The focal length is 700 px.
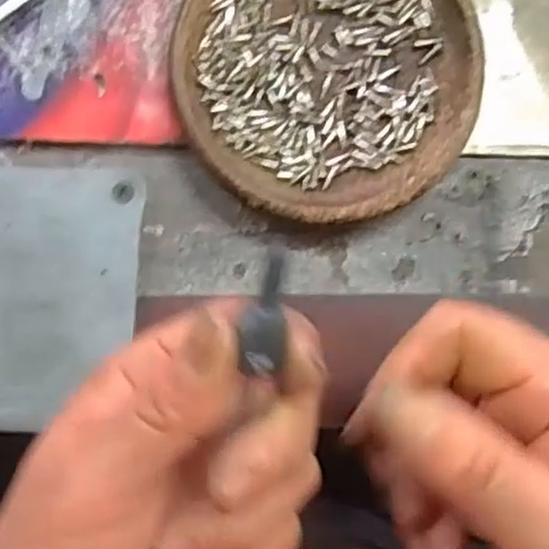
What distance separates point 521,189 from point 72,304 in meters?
0.179

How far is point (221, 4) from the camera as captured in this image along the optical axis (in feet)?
0.835

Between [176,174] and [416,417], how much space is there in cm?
13.5

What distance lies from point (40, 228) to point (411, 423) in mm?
149

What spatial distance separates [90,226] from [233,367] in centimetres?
10.6

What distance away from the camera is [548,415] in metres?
0.191

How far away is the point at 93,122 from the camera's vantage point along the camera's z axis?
261mm

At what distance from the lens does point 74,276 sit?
0.833ft

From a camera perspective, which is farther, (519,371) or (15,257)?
(15,257)

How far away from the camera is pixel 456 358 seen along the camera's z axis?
198mm

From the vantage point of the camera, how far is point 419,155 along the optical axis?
25.9cm

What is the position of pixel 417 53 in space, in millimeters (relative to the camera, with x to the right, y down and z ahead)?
(55, -85, 264)

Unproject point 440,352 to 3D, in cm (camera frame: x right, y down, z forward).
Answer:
(4.7, 2.2, 19.7)

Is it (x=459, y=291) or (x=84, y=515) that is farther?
(x=459, y=291)

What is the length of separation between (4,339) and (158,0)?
0.139 metres

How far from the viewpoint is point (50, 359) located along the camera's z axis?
251 mm

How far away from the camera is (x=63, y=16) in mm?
263

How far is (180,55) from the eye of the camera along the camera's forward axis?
0.824 feet

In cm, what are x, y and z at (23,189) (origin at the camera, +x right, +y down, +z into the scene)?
(-9.1, -3.1, 25.4)

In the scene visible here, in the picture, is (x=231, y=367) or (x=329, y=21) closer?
(x=231, y=367)

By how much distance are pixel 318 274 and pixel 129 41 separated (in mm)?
115
